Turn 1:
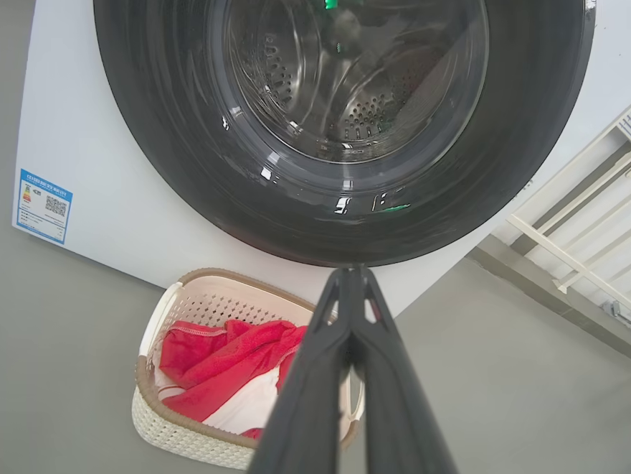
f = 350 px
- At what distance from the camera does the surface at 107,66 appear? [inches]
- 13.7 inches
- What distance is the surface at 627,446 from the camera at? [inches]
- 41.4 inches
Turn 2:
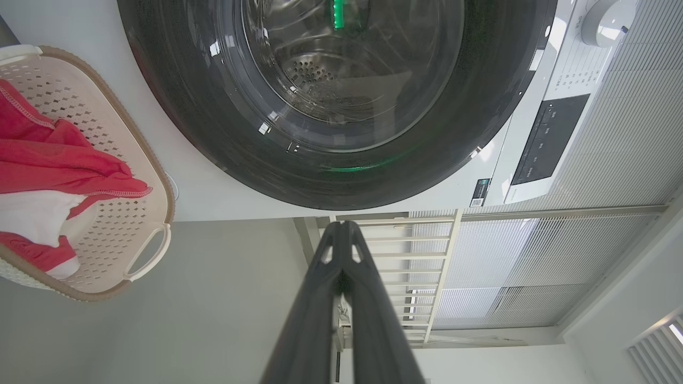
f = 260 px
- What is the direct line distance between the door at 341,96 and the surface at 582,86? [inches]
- 13.4 inches
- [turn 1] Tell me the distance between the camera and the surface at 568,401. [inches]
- 41.6 inches
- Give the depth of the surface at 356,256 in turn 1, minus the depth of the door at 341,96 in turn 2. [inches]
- 3.0 inches
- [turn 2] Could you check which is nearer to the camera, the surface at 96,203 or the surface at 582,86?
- the surface at 582,86
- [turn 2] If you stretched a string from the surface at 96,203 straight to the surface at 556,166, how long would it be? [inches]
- 30.9 inches
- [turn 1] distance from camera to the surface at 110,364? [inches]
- 19.2 inches
